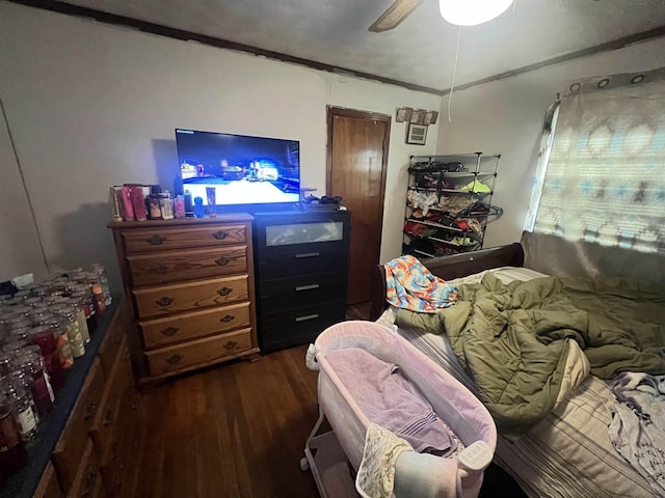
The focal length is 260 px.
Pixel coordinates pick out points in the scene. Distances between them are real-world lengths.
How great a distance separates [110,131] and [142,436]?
1.83 metres

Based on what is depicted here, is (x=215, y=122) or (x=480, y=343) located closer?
(x=480, y=343)

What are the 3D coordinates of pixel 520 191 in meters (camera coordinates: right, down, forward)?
(1.62, -0.50, 2.28)

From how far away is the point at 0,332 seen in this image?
89 centimetres

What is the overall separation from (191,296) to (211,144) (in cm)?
101

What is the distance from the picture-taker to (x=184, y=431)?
1440 mm

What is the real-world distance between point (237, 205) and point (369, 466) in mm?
1710

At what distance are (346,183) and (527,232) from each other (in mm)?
1637

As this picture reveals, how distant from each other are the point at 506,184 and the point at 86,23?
3.18m

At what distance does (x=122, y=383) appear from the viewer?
4.20 ft

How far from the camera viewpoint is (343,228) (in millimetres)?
2074

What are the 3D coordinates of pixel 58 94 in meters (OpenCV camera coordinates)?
(-1.61, -0.91, 1.55)

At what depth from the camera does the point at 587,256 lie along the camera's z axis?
190cm

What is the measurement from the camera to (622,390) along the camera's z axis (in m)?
0.97

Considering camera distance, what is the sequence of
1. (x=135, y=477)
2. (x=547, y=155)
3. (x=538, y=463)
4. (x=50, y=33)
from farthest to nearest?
1. (x=547, y=155)
2. (x=50, y=33)
3. (x=135, y=477)
4. (x=538, y=463)

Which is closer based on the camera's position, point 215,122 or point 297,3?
point 297,3

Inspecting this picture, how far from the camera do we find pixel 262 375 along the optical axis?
6.09 ft

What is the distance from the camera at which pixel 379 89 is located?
8.16ft

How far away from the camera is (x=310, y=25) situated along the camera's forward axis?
1603 mm

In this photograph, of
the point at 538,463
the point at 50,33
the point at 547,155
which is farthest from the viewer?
the point at 547,155

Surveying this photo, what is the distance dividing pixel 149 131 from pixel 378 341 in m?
1.98

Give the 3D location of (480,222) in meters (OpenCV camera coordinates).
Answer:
(1.42, -0.25, 2.54)
